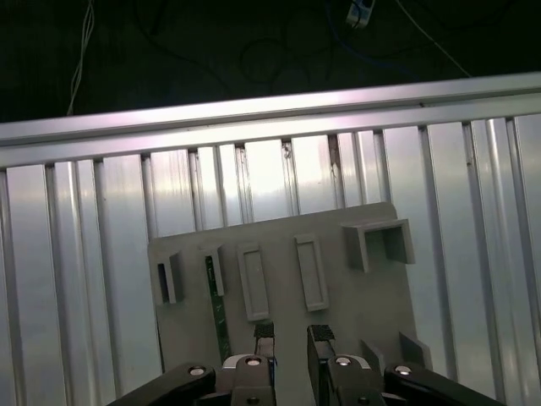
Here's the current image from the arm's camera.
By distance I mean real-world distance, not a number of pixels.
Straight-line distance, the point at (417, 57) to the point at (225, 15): 67.1 centimetres.
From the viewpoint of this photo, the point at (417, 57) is 114.2 centimetres away.
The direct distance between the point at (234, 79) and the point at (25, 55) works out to 70.1 centimetres.
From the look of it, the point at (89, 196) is 27.8 centimetres from the camera.
